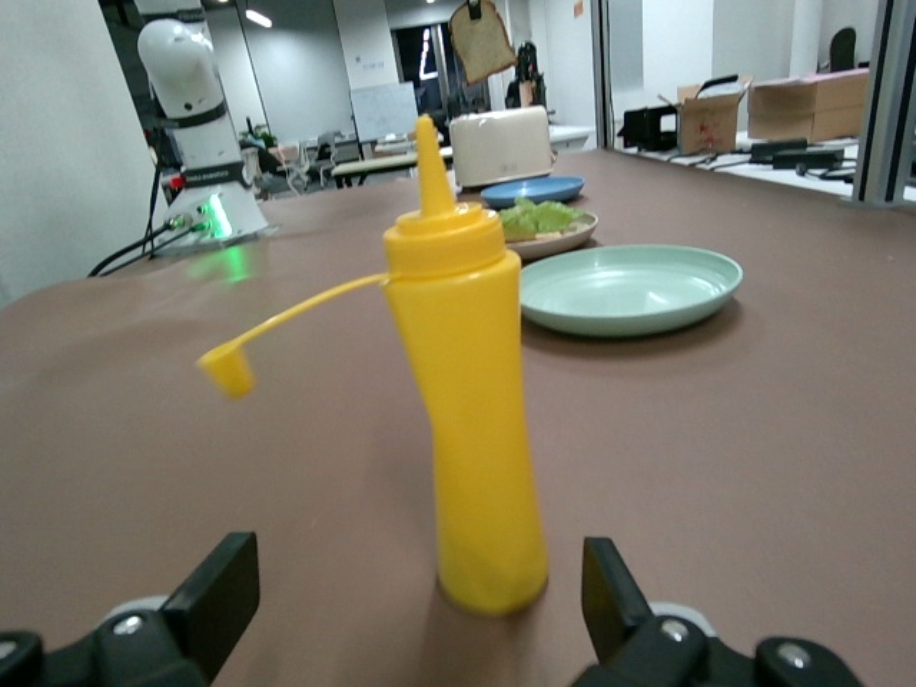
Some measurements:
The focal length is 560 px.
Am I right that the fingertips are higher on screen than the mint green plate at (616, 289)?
No
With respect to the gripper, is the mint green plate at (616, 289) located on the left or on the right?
Right
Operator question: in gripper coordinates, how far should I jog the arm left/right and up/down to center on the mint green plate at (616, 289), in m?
Right 0.157 metres / up 0.071 metres
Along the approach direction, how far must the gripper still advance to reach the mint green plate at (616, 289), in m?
0.356 metres
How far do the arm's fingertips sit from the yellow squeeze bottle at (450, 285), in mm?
78 millimetres
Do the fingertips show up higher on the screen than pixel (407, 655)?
Yes
